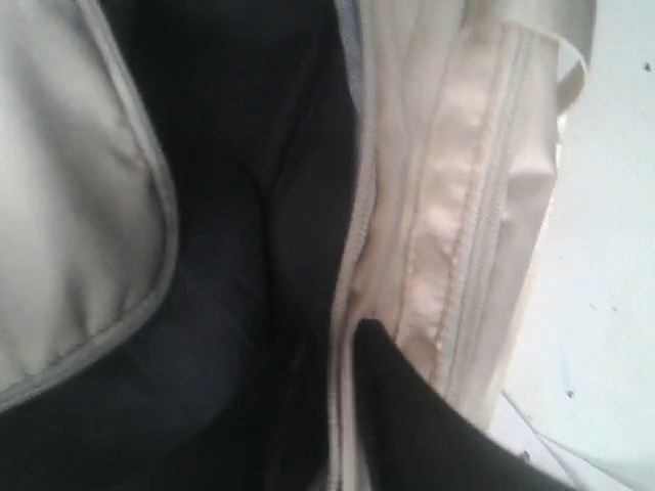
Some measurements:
camera depth of the spot at pixel <597, 193> (metres): 0.26
depth to the spot at pixel <632, 418> (metres): 0.24
closest between the spot at pixel <299, 422> and the spot at pixel <654, 292>: spot at pixel <299, 422>
depth of the spot at pixel <559, 319> (metres): 0.26
measured depth of the spot at pixel <514, 462> (metres): 0.06
the spot at pixel <537, 280> z distance from camera (metres): 0.26
